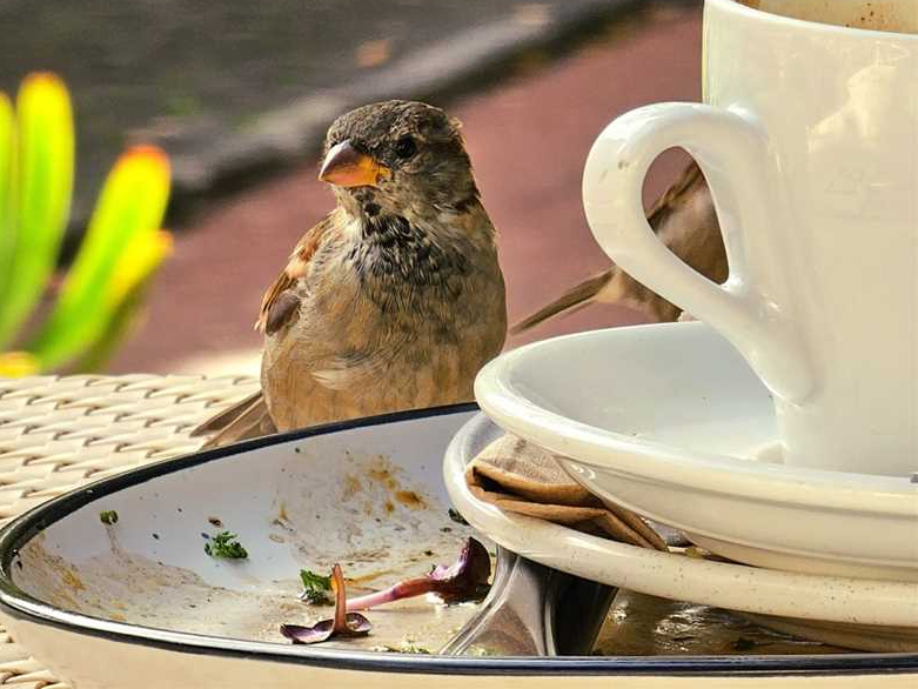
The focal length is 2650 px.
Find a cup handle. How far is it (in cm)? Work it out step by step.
Position in the image: (736, 218)
Opposite edges: (630, 112), (804, 396)
Size in the image = √((804 − 630)² + (396 − 112)²) = 333 px
Actual size ≈ 6.5 cm
Distance from the camera = focal length × actual size ÷ size in the image = 2650 × 6.5 ÷ 333 = 51.7 cm
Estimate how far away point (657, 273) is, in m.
0.512
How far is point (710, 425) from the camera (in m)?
0.559
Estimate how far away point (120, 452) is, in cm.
72.7
